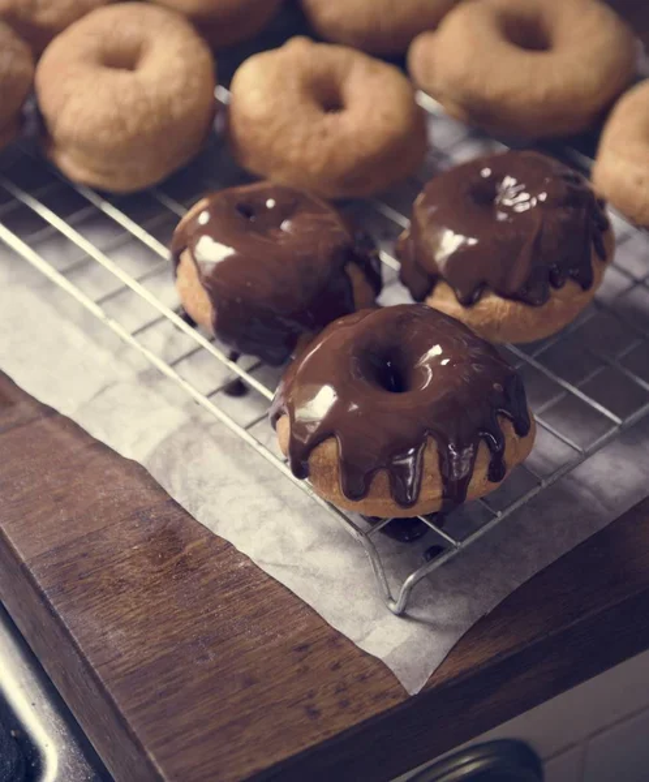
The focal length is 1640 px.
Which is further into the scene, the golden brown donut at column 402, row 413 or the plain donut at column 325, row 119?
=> the plain donut
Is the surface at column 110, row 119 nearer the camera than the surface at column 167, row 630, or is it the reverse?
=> the surface at column 167, row 630
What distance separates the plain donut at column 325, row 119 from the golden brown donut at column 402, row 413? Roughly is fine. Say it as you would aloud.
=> eighteen centimetres
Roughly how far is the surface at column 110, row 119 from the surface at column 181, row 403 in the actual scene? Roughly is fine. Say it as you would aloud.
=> thirteen centimetres
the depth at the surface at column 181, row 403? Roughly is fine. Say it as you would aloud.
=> sixty centimetres
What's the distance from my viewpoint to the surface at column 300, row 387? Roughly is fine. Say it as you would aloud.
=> fifty-four centimetres
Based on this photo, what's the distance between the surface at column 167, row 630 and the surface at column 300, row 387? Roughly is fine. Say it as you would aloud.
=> nine centimetres
